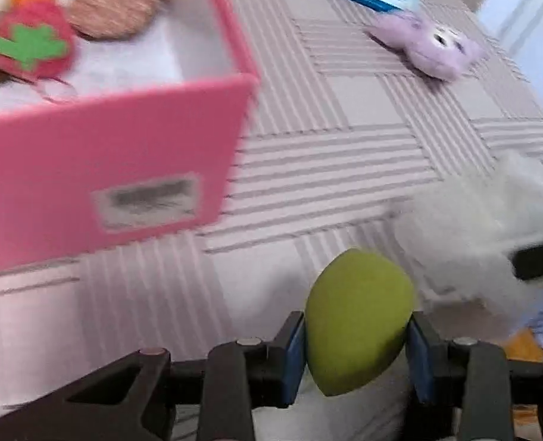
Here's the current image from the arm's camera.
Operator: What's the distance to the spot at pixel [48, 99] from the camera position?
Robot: The camera is 27.4cm from the spot at pixel [48, 99].
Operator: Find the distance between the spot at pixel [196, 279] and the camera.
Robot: About 23.8cm from the camera.
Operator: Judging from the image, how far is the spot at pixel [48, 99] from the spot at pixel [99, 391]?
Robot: approx 25.5cm
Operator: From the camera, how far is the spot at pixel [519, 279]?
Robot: About 18.3cm.
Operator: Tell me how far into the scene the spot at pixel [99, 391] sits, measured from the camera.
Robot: Maybe 8.3cm.
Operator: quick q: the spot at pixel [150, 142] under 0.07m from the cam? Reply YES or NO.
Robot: NO
